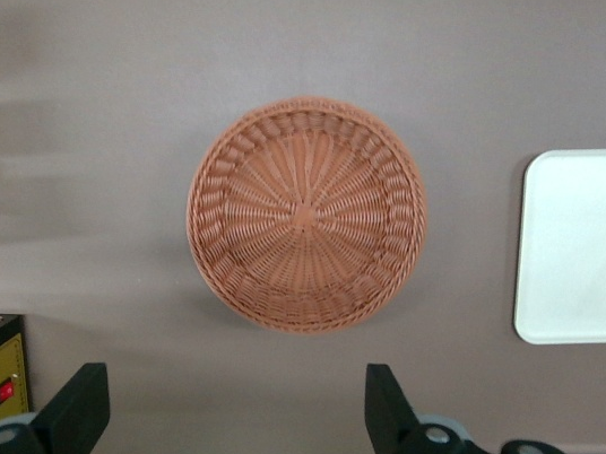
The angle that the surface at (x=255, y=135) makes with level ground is 50°.
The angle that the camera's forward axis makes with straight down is 9°.
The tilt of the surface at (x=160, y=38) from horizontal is 0°.
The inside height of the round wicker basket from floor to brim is 5cm.
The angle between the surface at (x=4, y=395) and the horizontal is 87°.
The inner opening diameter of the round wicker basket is 28cm.
